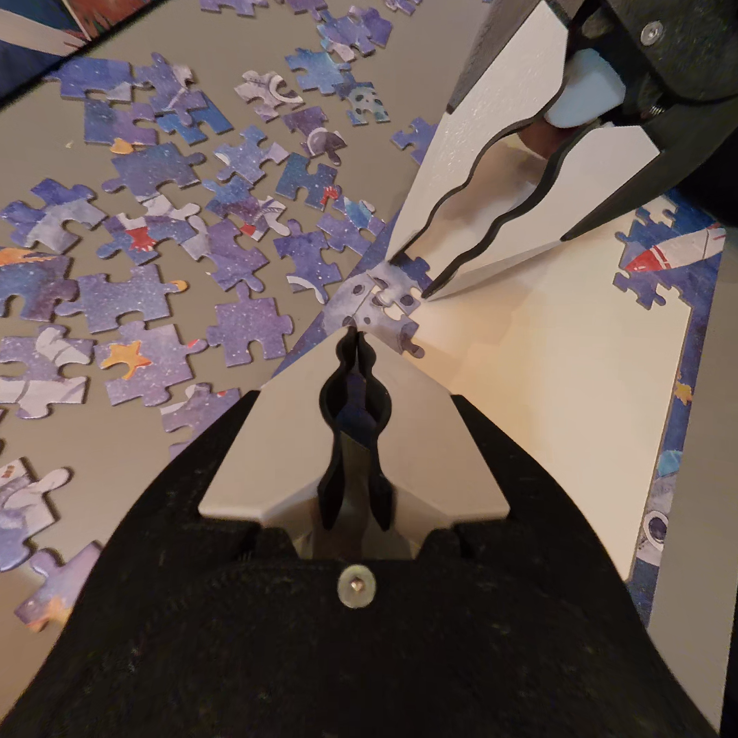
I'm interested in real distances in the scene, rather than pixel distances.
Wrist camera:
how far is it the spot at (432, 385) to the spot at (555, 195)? roughly 100 mm
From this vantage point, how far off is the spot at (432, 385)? roughly 100 mm
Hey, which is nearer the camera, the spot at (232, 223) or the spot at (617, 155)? the spot at (617, 155)
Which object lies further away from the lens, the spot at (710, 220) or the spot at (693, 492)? the spot at (710, 220)
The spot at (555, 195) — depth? roughly 133 mm
